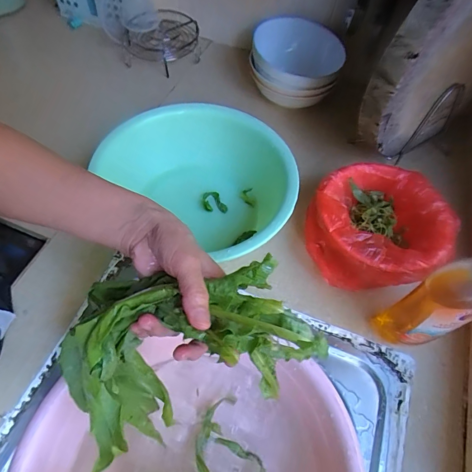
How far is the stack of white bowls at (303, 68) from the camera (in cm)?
66.1
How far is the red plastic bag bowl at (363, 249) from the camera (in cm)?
49.1
